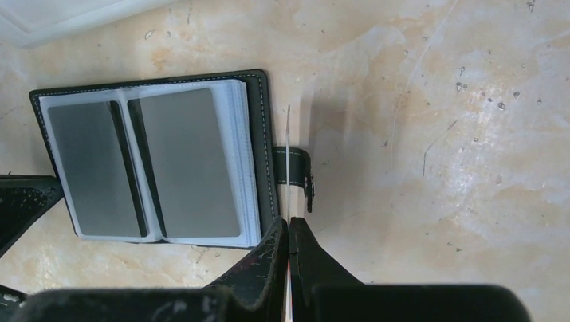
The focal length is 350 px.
depth of the short black strap clasp located at (296,172): 189 mm.
point (410,166) z distance from camera: 173 mm.
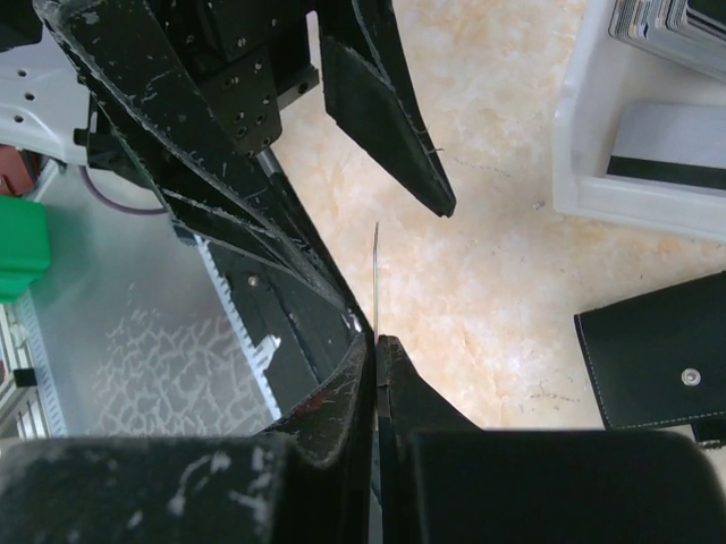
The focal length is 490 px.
depth of the card holder located at (694,346): 259 mm.
the table located at (501,261) z distance from camera: 350 mm.
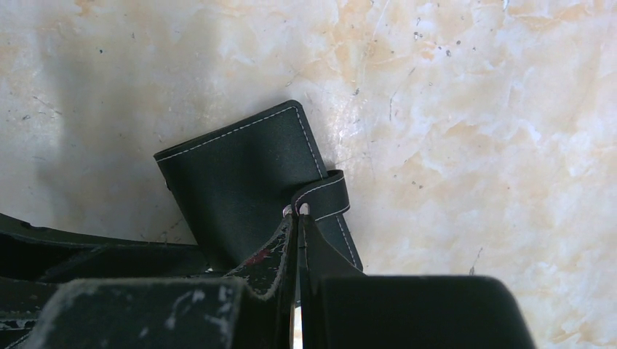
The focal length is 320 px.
depth of point (398,217): 192 mm.
the card holder located at (240,197) z distance from camera: 162 mm.
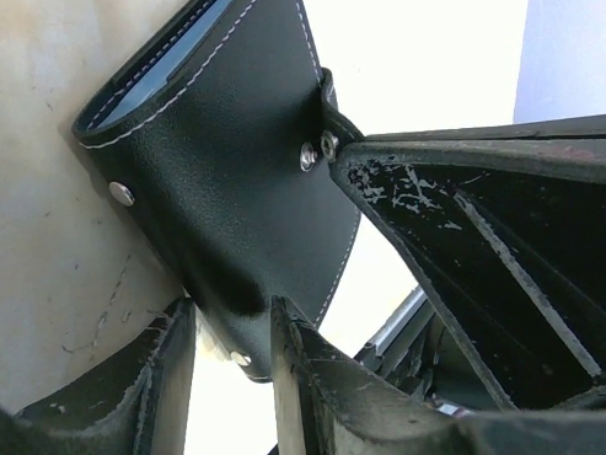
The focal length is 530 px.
depth of the card holder located at (228,165): 131 mm.
point (295,357) z distance from camera: 100 mm.
